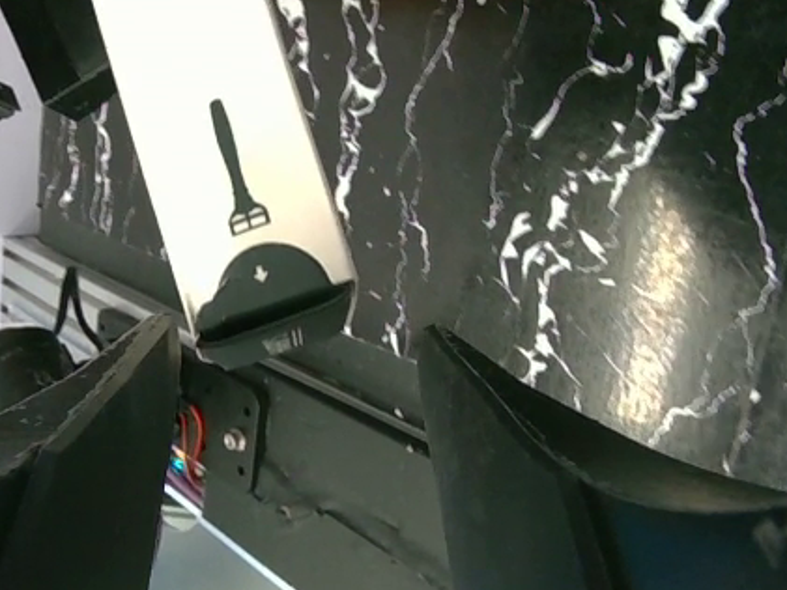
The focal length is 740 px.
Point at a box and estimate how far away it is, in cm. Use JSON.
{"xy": [206, 86], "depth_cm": 14.4}
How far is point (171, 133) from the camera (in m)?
0.144
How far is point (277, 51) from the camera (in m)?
0.143
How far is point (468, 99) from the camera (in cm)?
33.8
